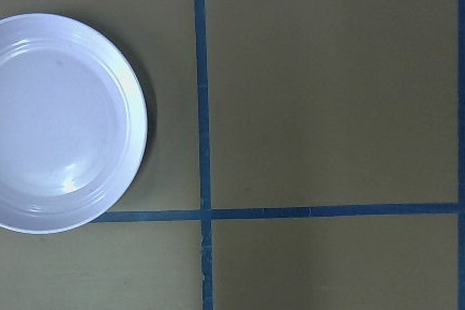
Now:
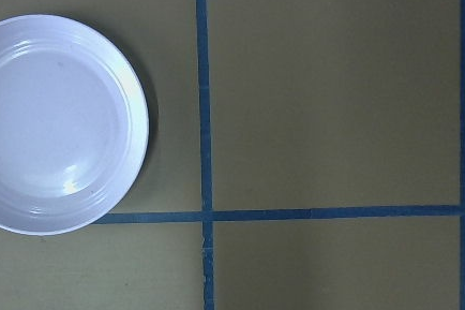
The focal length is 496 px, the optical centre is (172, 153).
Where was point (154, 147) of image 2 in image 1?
[153, 146]
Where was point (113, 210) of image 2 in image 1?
[111, 209]
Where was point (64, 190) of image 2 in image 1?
[64, 188]
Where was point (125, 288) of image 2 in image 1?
[124, 286]
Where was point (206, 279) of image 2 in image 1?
[205, 277]
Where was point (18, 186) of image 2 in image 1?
[17, 184]
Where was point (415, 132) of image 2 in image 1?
[413, 130]
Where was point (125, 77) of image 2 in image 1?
[124, 76]
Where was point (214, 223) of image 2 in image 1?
[213, 221]
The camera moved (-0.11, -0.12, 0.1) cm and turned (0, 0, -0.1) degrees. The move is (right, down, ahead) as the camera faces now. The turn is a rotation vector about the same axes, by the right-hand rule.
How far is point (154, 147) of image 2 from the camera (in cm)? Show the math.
Match in image 1: (153, 146)
Lens distortion: small
Without the rotation = (153, 146) rotated by (0, 0, 0.1) degrees = (153, 146)
Shift in x = 153 − 154 = -1 px, too small to triangulate
Depth ≈ 47.4 cm
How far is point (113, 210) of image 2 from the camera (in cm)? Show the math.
Match in image 1: (111, 209)
Lens distortion: small
Without the rotation = (111, 209) rotated by (0, 0, 0.1) degrees = (111, 209)
Shift in x = 111 − 113 = -2 px, too small to triangulate
Depth ≈ 47.8 cm
